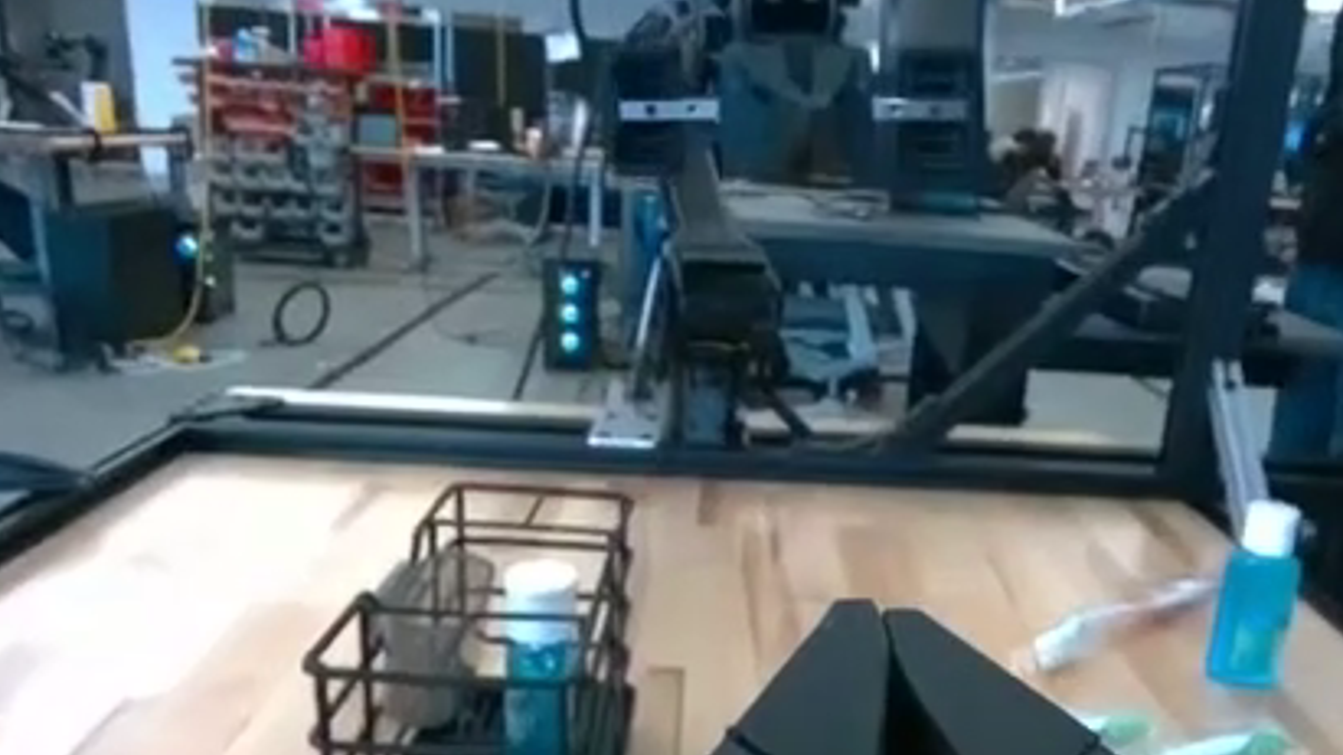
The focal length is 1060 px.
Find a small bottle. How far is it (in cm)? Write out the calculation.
Pixel: (1256, 589)
Edges: (1236, 687), (1278, 506)
Size in the image = sqrt((1278 - 1236)^2 + (687 - 506)^2) = 186 px
True size: about 9.7 cm
Distance = focal length * true size / size in the image = 1060 * 9.7 / 186 = 55.3 cm
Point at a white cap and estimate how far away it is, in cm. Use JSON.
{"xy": [1272, 524], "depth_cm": 52.5}
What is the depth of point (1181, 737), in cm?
50.0
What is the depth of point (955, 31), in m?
1.216
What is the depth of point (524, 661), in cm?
35.3
